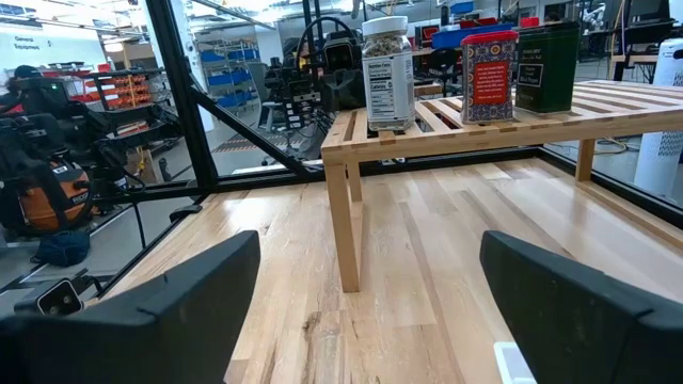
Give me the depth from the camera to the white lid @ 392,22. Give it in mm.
The depth is 325 millimeters.
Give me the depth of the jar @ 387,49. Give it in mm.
The depth is 336 millimeters.
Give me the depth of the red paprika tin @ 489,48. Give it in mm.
The depth is 317 millimeters.
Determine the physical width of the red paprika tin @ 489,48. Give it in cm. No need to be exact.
Approximately 4 centimeters.
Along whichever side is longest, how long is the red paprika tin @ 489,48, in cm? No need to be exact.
About 8 centimeters.
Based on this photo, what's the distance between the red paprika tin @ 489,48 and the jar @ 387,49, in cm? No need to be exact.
Straight line: 9 centimeters.
